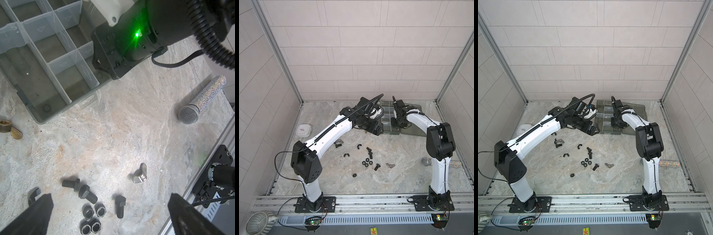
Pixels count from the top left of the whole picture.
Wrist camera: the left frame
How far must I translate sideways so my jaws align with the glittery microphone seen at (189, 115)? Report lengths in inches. Right by 9.0 inches
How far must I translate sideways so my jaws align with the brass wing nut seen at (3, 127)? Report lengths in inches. Left by 7.3 inches
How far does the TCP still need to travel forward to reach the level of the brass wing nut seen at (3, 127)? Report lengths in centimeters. 14.4 centimeters
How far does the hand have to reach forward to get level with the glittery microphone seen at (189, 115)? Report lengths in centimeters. 27.8 centimeters
